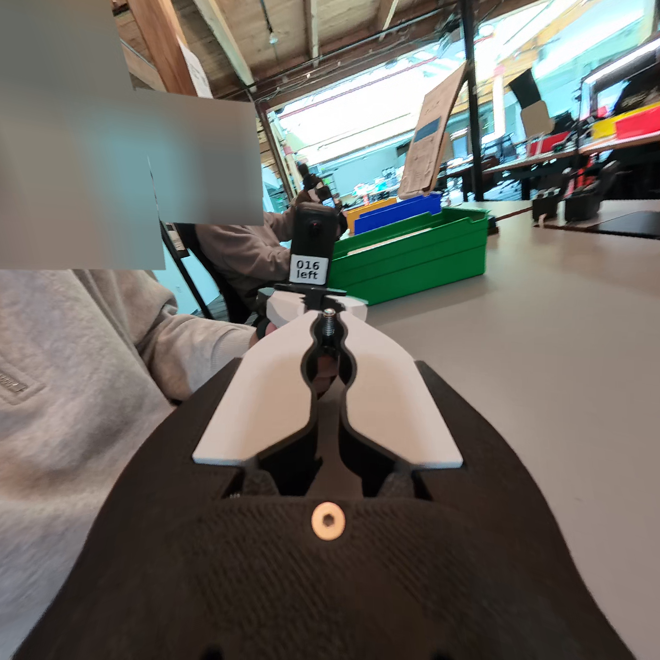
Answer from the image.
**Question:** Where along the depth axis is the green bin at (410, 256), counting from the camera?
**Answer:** 17.9 inches.

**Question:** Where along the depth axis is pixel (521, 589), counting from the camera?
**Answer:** 1.7 inches.

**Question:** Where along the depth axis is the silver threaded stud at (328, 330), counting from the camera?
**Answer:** 5.4 inches.

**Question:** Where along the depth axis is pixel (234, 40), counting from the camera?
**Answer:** 159.9 inches.

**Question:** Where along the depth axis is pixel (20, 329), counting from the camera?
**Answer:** 8.0 inches.

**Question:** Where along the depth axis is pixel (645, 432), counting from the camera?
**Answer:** 6.9 inches.

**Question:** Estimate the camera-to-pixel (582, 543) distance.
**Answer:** 5.5 inches.

